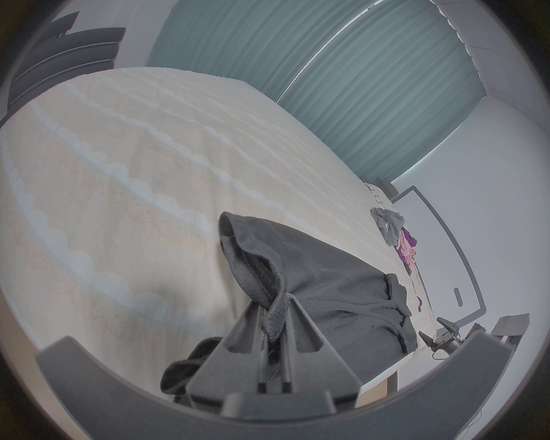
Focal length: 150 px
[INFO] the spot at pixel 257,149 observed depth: 27 cm.
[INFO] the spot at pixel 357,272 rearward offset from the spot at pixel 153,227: 12 cm.
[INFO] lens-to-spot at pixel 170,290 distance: 8 cm.
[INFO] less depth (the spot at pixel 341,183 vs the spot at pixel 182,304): The spot at pixel 182,304.
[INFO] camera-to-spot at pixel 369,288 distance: 23 cm.
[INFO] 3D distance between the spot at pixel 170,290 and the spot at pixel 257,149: 26 cm.
